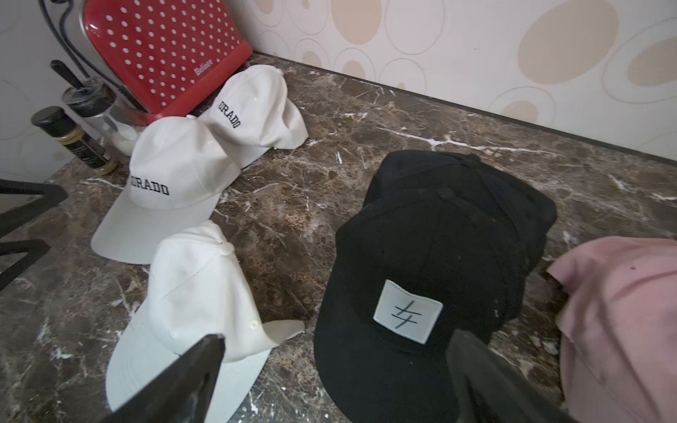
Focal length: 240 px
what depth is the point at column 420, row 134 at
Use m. around 0.411m
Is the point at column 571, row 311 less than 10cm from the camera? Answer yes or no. no
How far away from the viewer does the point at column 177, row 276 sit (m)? around 0.218m
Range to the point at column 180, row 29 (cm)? around 42.1cm
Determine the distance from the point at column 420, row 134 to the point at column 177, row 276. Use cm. around 39.3cm
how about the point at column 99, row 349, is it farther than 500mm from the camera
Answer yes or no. no
